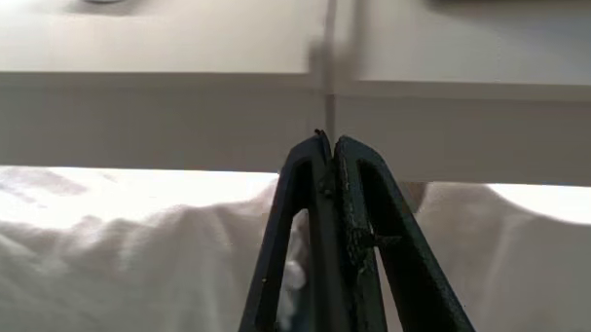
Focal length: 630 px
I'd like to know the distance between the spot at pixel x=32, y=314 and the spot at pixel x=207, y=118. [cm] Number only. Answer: 49.9
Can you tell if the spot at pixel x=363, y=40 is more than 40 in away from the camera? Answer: nope
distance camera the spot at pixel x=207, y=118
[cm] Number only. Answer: 49.6
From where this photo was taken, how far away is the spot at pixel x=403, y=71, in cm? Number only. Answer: 46.2
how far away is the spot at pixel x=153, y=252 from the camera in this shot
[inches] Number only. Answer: 30.5
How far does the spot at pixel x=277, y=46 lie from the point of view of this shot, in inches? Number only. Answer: 19.3
